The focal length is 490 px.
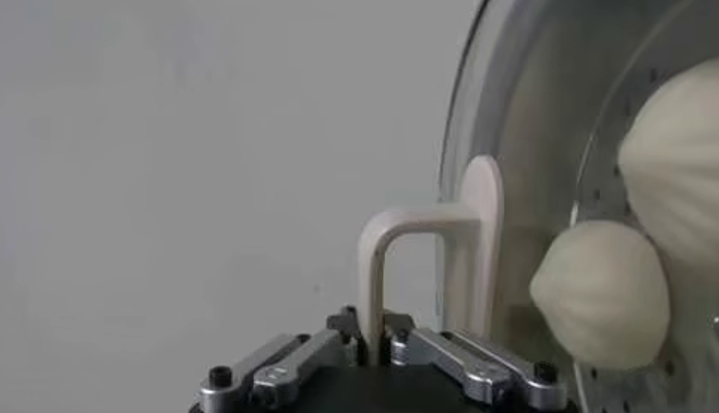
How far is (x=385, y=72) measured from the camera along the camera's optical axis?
493 millimetres

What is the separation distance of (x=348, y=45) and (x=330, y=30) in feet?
0.075

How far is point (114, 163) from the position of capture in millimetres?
497

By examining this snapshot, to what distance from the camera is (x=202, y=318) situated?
0.515 m

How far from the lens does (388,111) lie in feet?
1.634

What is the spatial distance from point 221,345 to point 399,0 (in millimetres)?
399

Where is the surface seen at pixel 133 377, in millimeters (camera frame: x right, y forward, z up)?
(-246, 522, -186)

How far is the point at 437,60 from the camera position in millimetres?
492

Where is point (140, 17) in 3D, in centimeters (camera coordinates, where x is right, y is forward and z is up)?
(-21.9, 48.0, 19.0)

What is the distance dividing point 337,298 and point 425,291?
0.093 m

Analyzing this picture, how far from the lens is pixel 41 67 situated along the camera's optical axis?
1.596 ft

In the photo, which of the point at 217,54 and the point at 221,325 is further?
the point at 221,325

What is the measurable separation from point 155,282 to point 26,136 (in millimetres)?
203

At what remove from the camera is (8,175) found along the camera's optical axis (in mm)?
499

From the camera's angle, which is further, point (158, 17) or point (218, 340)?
point (218, 340)

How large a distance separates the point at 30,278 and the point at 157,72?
0.262m

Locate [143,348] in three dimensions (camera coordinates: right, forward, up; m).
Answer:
(-0.233, 0.518, -0.153)

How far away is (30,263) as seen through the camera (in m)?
0.510

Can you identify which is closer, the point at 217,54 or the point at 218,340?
the point at 217,54

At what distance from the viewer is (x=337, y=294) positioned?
51.8 centimetres

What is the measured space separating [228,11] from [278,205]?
19.8cm
